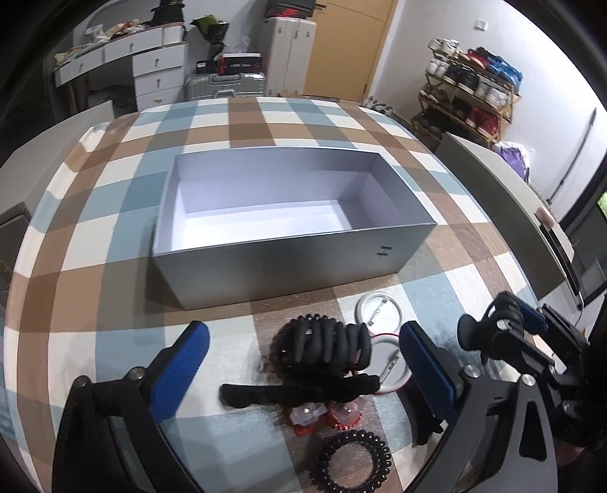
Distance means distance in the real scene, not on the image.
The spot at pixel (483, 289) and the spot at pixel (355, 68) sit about 2414 millimetres from each other.
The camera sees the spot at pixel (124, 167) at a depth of 224 millimetres.
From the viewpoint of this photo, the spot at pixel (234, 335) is 144 millimetres away.
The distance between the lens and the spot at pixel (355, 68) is 1670 millimetres.
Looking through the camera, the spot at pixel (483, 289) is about 210 millimetres away.
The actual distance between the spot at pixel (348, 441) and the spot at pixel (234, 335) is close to 102 millimetres.
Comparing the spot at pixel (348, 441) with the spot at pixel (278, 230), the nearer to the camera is the spot at pixel (348, 441).
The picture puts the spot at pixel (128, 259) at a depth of 157 millimetres.
